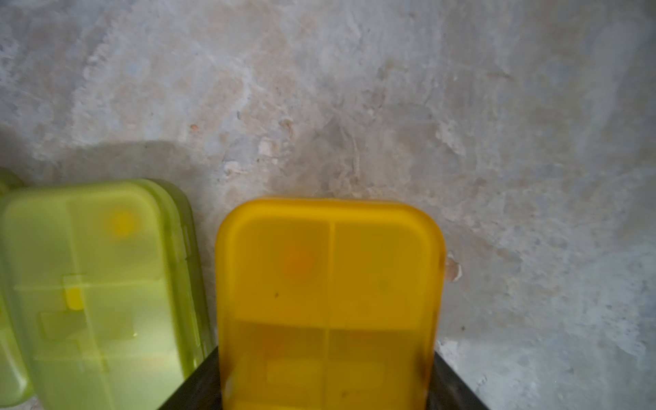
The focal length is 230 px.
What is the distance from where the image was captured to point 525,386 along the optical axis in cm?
11.0

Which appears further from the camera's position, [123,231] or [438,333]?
[438,333]

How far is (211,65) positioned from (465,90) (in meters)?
0.105

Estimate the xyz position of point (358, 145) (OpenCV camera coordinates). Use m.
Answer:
(0.017, -0.028, 0.098)

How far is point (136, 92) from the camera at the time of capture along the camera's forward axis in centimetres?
9.9

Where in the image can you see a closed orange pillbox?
[328, 295]

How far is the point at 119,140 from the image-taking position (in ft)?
0.336

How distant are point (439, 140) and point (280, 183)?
0.229 feet

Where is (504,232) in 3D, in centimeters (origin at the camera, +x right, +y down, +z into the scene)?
(8.2, 0.6, 10.1)

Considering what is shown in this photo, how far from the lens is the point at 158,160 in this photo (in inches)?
4.05

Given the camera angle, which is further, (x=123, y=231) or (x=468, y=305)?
(x=468, y=305)

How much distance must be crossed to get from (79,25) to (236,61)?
0.067 meters

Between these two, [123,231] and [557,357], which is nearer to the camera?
[123,231]

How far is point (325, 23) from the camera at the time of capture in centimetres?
9.2

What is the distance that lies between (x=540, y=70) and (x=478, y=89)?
0.024 meters

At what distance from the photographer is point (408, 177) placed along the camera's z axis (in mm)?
99

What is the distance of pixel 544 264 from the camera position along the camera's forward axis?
0.334 ft

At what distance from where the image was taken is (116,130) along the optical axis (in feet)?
0.334
